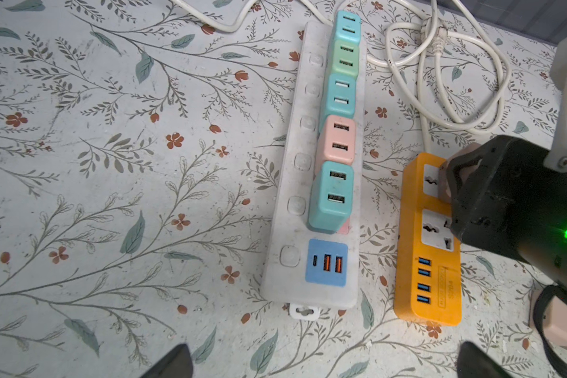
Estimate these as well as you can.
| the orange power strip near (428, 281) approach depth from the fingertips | 11.8 cm |
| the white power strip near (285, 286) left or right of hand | left |
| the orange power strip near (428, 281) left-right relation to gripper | right |
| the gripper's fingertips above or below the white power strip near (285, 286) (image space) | below |
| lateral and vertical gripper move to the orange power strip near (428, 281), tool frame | 9.2 cm to the right; 7.3 cm down |
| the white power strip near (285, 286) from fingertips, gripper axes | 2.9 cm to the left; 5.8 cm down; 9.6 cm forward |
